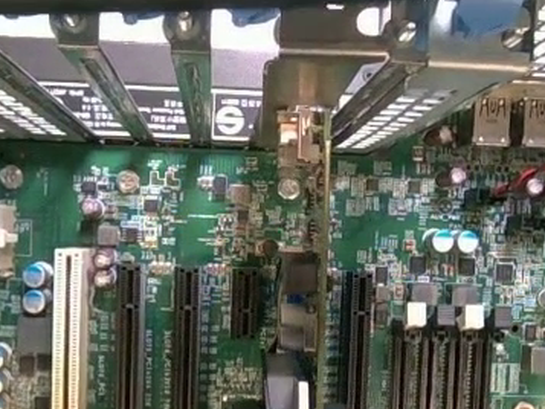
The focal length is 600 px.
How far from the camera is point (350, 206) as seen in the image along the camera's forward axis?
225mm

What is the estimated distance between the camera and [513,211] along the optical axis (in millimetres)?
231

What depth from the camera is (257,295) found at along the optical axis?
0.705 feet

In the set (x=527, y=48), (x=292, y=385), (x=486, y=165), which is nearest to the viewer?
(x=527, y=48)

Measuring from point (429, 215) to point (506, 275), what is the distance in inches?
1.44

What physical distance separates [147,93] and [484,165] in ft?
0.445

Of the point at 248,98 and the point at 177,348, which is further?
the point at 177,348

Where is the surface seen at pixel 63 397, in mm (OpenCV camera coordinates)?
(-72, 66, 198)

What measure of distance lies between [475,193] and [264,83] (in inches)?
4.71

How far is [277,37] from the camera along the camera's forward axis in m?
0.114

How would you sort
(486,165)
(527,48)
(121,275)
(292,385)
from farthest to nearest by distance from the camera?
(486,165) → (121,275) → (292,385) → (527,48)

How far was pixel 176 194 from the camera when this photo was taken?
22.0cm

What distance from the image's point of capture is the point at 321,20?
114 millimetres

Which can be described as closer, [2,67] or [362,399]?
[2,67]

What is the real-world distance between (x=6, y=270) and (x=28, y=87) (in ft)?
0.299

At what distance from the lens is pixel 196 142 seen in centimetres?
21.6

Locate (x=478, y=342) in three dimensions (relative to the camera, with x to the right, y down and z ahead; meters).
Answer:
(0.076, 0.051, 0.221)

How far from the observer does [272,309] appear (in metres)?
0.217

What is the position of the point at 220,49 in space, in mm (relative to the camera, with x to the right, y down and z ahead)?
(-10, -29, 115)

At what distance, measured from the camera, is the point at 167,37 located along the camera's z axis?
112 mm

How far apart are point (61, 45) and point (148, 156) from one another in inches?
4.30

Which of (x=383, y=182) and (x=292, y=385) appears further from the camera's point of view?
(x=383, y=182)
